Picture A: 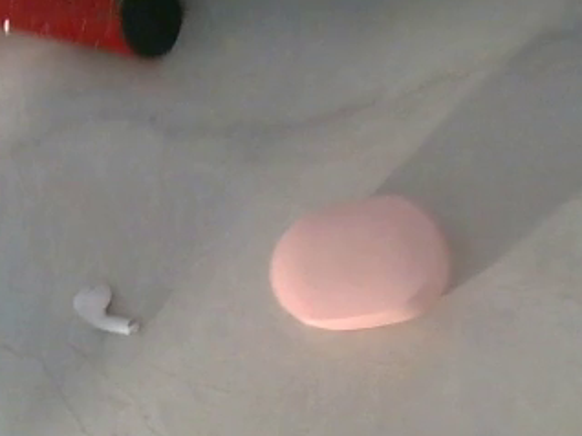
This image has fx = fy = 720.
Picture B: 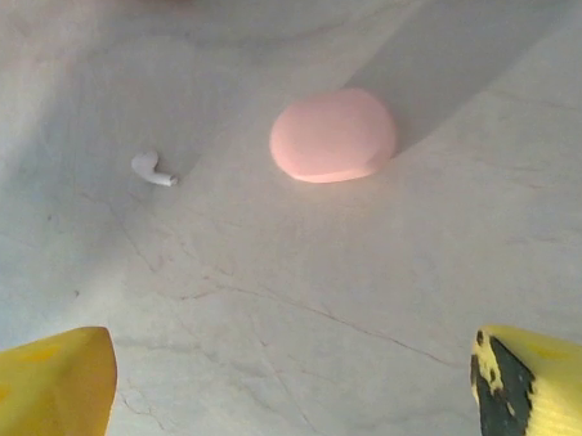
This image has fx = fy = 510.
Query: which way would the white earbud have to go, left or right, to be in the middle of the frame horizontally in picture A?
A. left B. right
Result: B.
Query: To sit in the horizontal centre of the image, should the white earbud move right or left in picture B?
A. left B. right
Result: B.
